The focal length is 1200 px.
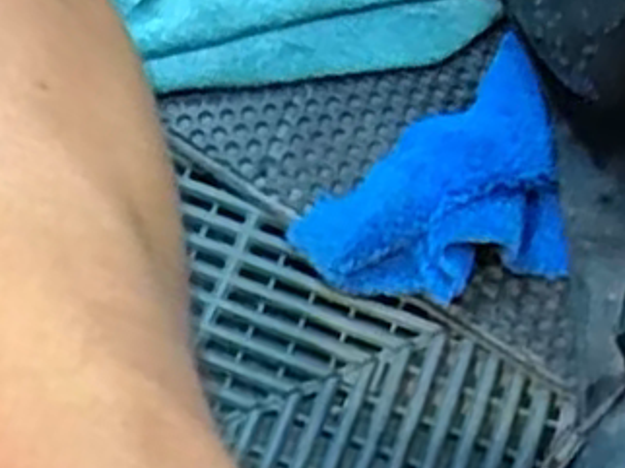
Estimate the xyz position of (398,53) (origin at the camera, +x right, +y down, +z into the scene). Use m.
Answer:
(0.044, -0.091, 0.602)

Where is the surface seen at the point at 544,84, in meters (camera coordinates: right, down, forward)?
(0.113, -0.073, 0.584)

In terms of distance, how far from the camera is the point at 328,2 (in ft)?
1.917

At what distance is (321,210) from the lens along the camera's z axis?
55.5 centimetres

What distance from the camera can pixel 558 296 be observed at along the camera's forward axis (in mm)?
555

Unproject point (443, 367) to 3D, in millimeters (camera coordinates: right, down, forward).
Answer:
(60, 61, 557)

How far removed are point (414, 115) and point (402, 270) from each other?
9.7cm

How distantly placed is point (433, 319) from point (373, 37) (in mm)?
145

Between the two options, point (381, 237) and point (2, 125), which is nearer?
point (2, 125)

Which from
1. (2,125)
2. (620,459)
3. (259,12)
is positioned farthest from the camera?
(259,12)

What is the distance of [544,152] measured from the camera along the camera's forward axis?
0.555 meters

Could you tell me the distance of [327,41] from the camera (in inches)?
23.23

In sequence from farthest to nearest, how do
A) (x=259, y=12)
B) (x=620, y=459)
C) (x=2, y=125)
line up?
1. (x=259, y=12)
2. (x=620, y=459)
3. (x=2, y=125)

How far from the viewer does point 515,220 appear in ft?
1.727

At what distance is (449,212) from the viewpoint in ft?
1.721

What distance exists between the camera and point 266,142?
0.591 meters

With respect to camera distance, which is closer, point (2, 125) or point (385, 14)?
point (2, 125)

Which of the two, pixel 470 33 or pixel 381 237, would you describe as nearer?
pixel 381 237

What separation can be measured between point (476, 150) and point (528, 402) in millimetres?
116

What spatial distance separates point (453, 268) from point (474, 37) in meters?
0.139

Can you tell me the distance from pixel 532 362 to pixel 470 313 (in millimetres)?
35

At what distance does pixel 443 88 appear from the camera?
0.601 m

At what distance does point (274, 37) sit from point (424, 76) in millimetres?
79
